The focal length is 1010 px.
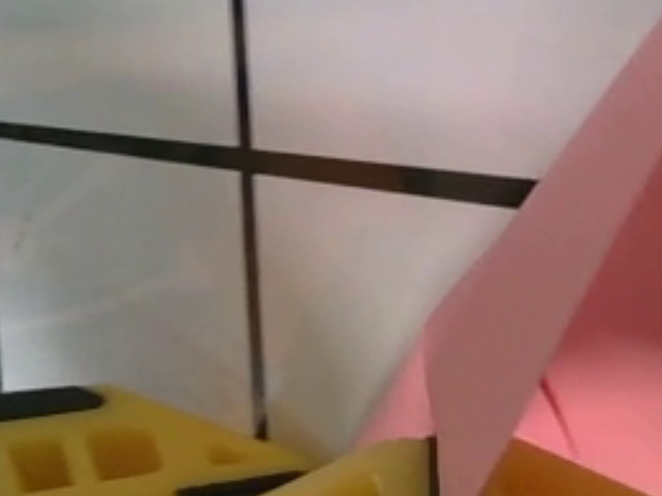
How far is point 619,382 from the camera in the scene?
111mm

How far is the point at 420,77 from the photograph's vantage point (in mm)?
133

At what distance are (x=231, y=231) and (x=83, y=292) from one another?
0.179 feet

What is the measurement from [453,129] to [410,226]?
0.016 metres

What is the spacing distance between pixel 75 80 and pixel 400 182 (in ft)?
0.291

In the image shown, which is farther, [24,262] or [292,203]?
[24,262]

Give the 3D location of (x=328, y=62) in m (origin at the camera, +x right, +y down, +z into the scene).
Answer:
(0.000, -0.027, 0.146)

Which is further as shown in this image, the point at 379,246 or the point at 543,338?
the point at 379,246

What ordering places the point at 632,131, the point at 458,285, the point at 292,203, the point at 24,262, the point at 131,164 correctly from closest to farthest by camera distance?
the point at 632,131
the point at 458,285
the point at 292,203
the point at 131,164
the point at 24,262

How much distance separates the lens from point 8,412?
0.160 metres

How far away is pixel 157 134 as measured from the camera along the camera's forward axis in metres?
0.183

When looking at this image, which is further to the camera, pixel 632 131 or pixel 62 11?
pixel 62 11

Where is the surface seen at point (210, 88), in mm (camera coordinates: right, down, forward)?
(-20, -27, 168)

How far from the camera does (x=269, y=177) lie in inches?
6.34

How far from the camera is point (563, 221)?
11.7 centimetres

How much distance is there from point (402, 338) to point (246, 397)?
0.136ft

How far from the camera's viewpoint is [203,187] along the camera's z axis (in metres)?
0.175

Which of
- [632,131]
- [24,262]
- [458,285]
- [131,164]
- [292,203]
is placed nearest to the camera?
[632,131]

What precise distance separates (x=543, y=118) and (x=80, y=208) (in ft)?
0.382

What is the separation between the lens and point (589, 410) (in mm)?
115

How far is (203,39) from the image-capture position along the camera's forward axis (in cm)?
16.7

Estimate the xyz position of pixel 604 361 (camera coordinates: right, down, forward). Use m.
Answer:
(0.030, 0.013, 0.112)
